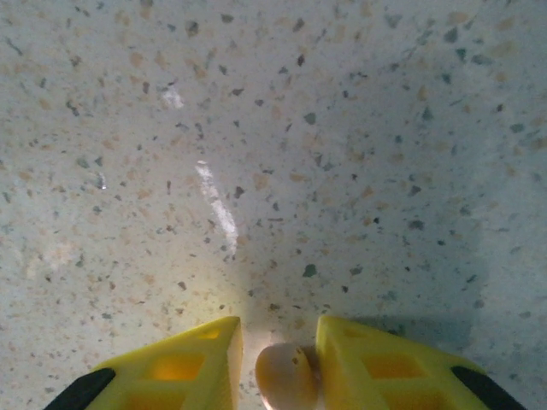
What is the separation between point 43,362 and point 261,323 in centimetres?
9.9

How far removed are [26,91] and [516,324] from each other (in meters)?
0.15

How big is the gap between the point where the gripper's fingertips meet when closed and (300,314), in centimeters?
0.8

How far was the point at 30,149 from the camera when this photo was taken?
0.10 m

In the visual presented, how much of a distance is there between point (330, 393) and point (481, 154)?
2.45 inches

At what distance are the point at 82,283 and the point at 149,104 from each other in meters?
0.07

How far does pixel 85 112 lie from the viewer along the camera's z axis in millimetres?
95

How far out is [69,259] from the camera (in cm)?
11.2

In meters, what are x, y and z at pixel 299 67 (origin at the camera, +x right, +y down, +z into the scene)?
(0.006, -0.032, 0.076)

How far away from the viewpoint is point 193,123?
0.09 m

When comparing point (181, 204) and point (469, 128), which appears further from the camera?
point (181, 204)

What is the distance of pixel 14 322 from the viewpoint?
0.13m

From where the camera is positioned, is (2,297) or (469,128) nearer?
(469,128)

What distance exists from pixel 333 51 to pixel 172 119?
0.04 m

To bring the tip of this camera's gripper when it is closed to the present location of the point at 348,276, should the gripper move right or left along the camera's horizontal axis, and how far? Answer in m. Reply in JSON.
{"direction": "right", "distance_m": 0.017}

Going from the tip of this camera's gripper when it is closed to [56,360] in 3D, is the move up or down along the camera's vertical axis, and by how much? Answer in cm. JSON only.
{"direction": "down", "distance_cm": 2.4}

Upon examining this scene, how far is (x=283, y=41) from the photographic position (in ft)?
0.25

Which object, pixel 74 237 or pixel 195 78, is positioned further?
pixel 74 237

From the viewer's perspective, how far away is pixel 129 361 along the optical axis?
6.6 cm

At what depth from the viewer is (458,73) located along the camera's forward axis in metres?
0.07

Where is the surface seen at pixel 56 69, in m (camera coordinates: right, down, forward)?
(-0.062, -0.039, 0.094)

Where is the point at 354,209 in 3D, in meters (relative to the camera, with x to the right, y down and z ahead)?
(0.019, 0.000, 0.081)

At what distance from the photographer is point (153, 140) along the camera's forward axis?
0.09 m

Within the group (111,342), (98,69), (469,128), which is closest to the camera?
(469,128)

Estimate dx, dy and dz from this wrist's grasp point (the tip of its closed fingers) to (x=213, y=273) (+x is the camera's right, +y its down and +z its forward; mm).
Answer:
(-19, -16, 4)

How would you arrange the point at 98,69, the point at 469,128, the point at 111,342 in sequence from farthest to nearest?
1. the point at 111,342
2. the point at 98,69
3. the point at 469,128
